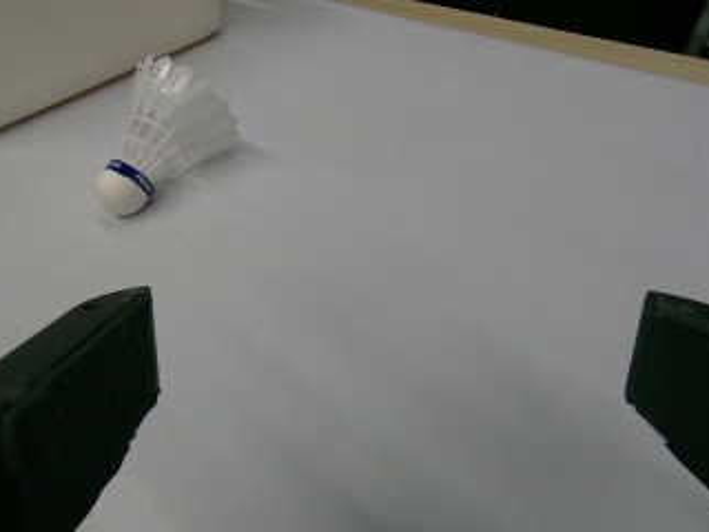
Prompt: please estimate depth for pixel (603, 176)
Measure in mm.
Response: approx. 250 mm

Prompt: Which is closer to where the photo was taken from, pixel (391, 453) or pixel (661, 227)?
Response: pixel (391, 453)

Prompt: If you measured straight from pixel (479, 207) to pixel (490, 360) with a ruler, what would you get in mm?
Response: approx. 89 mm

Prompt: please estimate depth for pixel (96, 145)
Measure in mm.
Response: approx. 305 mm

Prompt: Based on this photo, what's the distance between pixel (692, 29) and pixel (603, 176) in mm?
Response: approx. 1327 mm

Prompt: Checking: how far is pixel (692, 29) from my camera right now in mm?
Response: approx. 1222 mm

